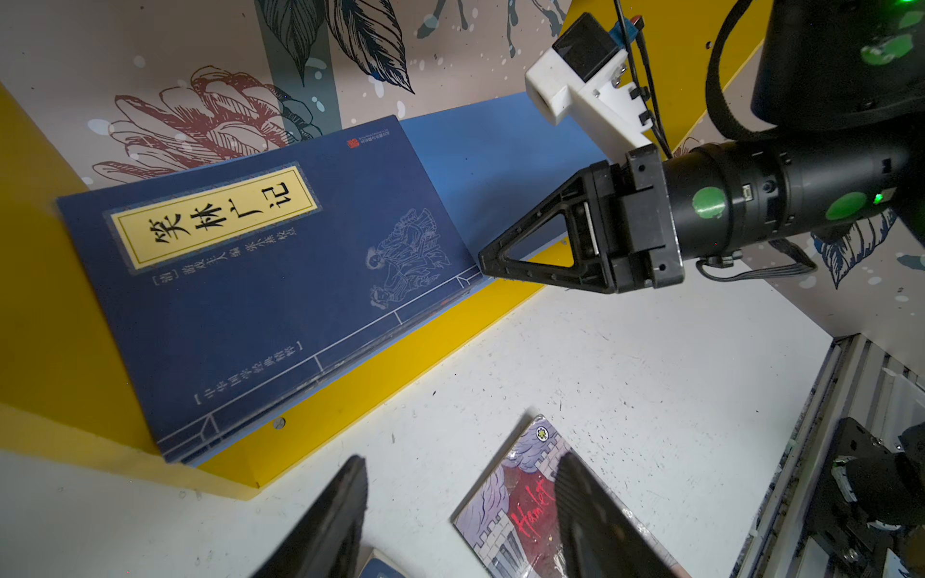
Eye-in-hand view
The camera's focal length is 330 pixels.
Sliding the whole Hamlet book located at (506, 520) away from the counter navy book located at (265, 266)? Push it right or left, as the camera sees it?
right
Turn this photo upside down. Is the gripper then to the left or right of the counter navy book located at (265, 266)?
left
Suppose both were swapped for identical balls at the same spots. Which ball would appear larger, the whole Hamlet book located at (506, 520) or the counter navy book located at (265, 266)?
the counter navy book
